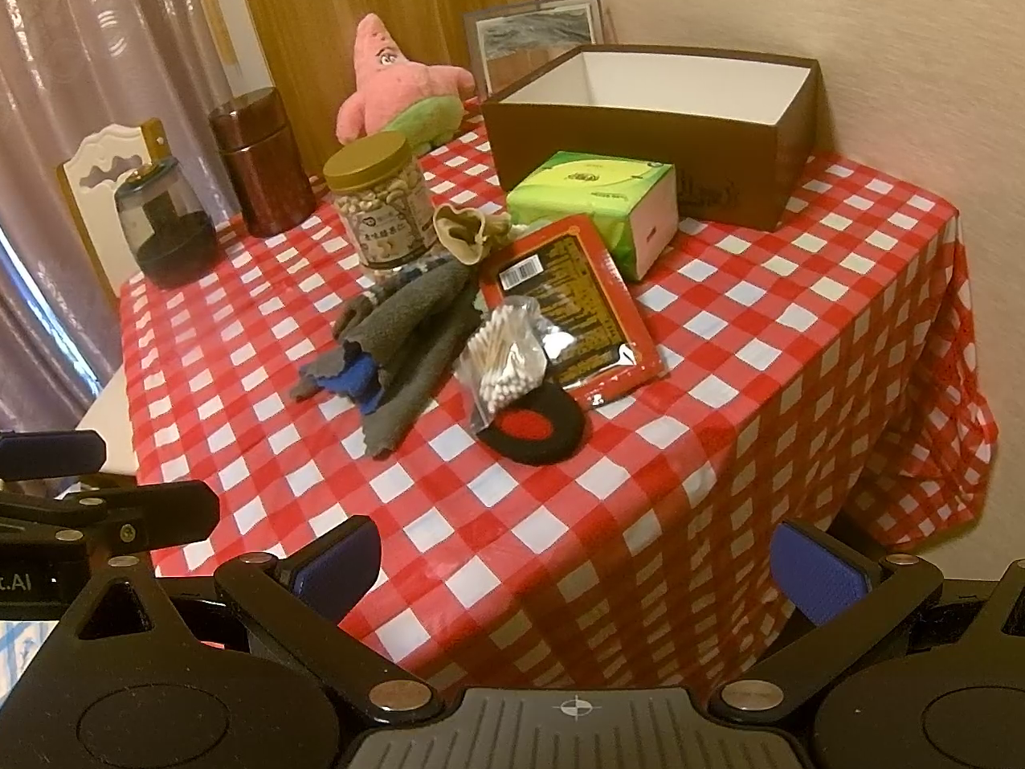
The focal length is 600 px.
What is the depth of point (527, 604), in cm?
35.4
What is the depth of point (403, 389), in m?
0.476
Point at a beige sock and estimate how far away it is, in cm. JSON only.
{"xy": [461, 235], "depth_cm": 49.7}
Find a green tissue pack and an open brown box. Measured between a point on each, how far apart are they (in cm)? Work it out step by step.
Green tissue pack: pixel (592, 189), depth ≈ 51.2 cm
Open brown box: pixel (648, 128), depth ≈ 55.6 cm
Offset in the image plane ≈ 9.8 cm
Depth offset = 55.6 - 51.2 = 4.4 cm
Distance = sqrt(offset in the image plane^2 + depth offset^2) = sqrt(9.8^2 + 4.4^2) = 10.7 cm
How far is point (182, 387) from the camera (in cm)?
53.8
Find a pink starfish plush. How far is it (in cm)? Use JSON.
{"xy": [397, 84], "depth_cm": 76.5}
